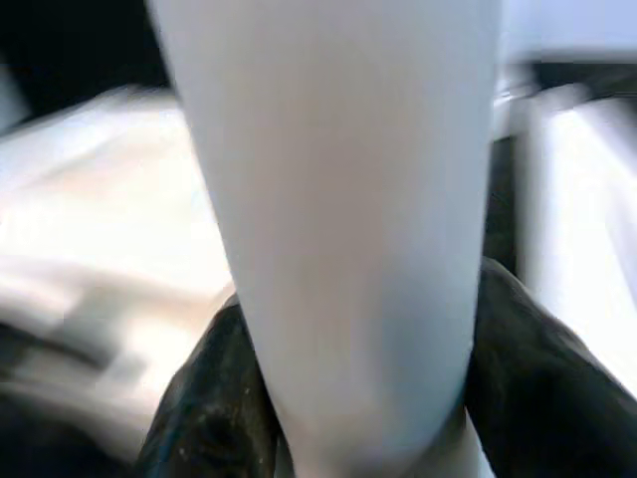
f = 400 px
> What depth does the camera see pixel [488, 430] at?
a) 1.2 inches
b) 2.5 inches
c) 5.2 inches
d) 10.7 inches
b)
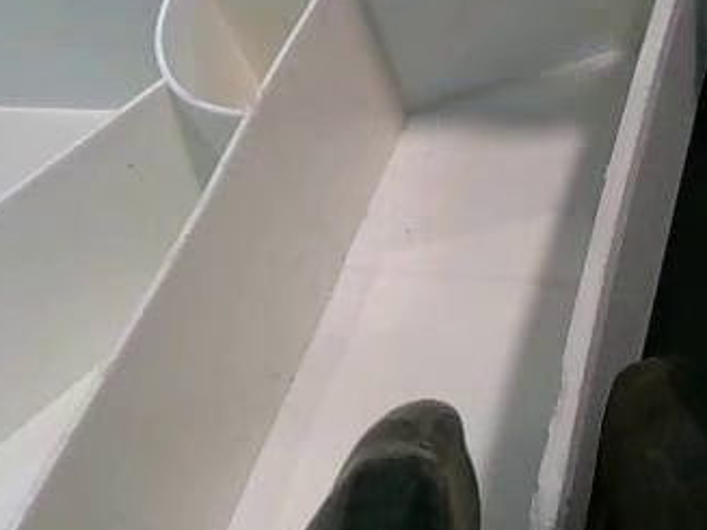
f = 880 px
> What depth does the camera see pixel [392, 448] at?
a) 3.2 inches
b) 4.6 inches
a)
